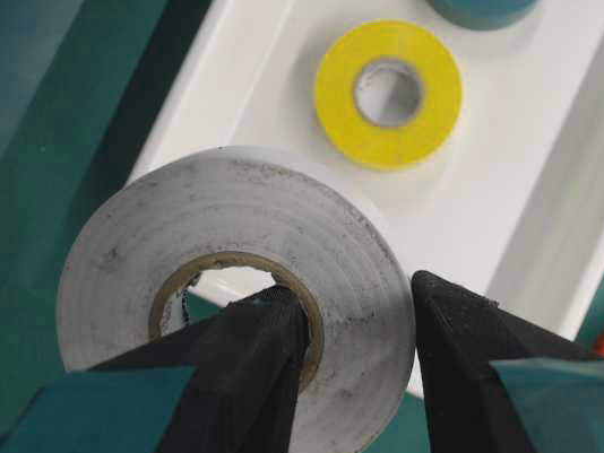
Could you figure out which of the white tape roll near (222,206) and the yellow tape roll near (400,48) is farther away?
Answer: Given the white tape roll near (222,206) and the yellow tape roll near (400,48), the farther one from the lens is the yellow tape roll.
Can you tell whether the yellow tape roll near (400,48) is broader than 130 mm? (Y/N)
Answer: N
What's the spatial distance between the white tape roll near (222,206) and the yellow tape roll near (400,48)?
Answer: Measured point to point, the white tape roll near (222,206) and the yellow tape roll near (400,48) are 250 mm apart.
